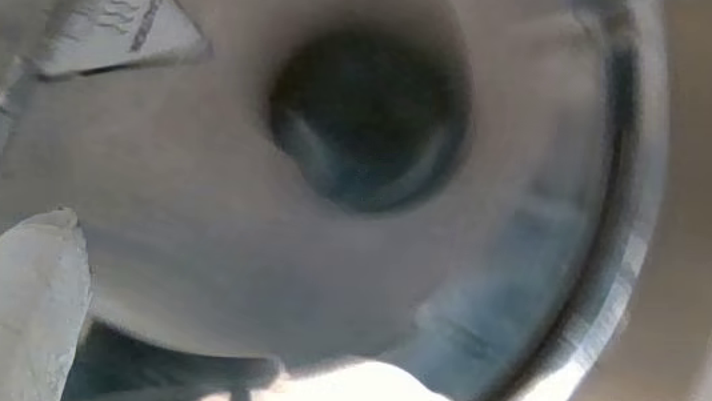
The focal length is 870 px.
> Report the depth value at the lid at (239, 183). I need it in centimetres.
Roughly 23.0 cm.
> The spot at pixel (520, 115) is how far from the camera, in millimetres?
Roughly 255 mm.
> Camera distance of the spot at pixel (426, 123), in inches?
Roughly 9.7 in.
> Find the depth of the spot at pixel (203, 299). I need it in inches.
Roughly 8.8 in.
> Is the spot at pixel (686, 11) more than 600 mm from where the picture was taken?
Nope.
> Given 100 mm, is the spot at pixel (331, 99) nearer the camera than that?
Nope.
